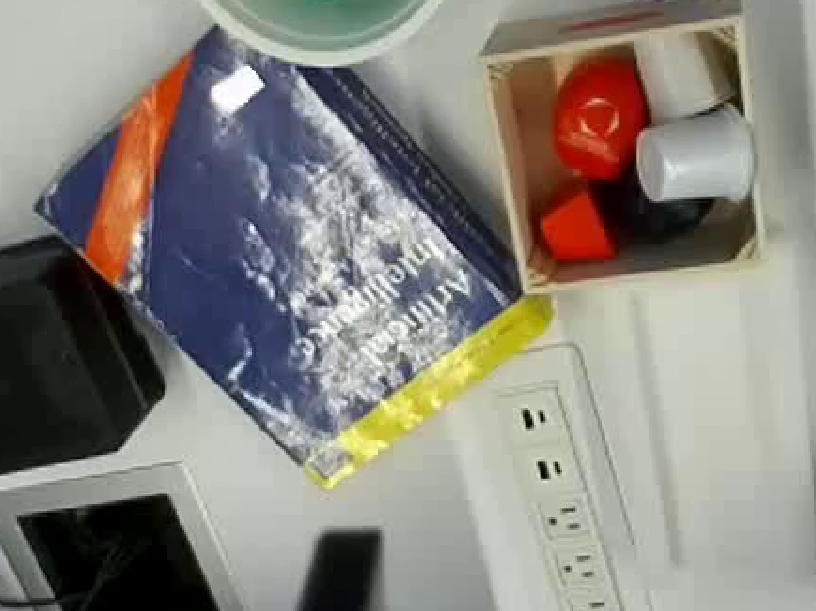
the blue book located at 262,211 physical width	24.4 cm
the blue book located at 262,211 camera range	78.0 cm
